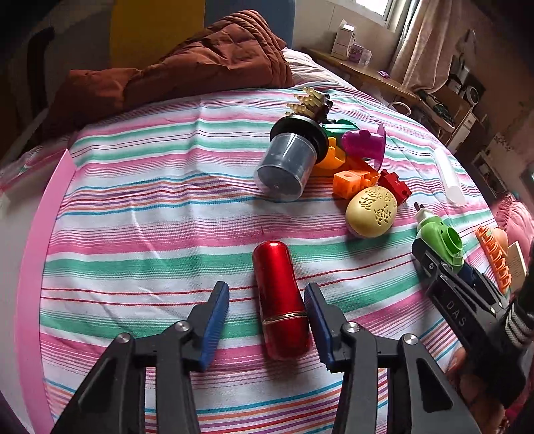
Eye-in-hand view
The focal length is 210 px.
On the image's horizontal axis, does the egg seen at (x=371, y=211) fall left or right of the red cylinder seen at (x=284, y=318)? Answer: right
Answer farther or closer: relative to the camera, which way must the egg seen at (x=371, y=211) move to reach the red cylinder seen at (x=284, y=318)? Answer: closer
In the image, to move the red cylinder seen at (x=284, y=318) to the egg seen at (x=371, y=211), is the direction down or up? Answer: up
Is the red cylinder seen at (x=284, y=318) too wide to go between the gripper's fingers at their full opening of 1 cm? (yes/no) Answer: yes
